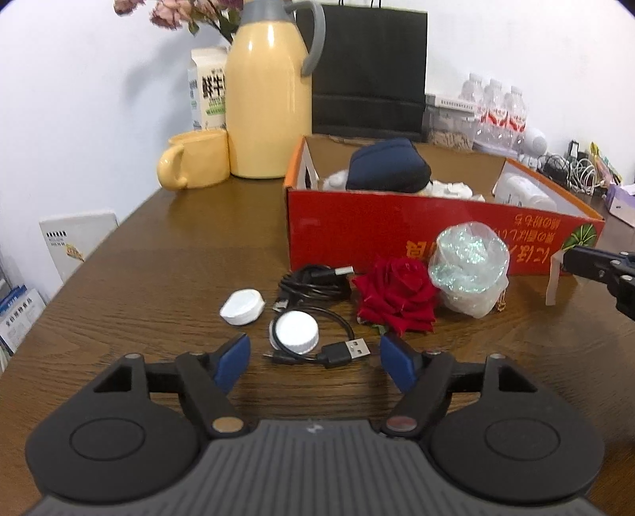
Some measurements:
<question>A curtain drawn sideways across the camera's view hides the yellow thermos sooner than the dark blue pouch. Was it drawn from the left or right?</question>
<answer>Left</answer>
<question>To help a person at the camera spot the yellow thermos, should I tell them it's left or right of the dark blue pouch?</question>
<answer>Left</answer>
<question>With scissors working down from the picture's top, which of the black USB plug or the dark blue pouch do they reach first?</question>
<answer>The dark blue pouch</answer>
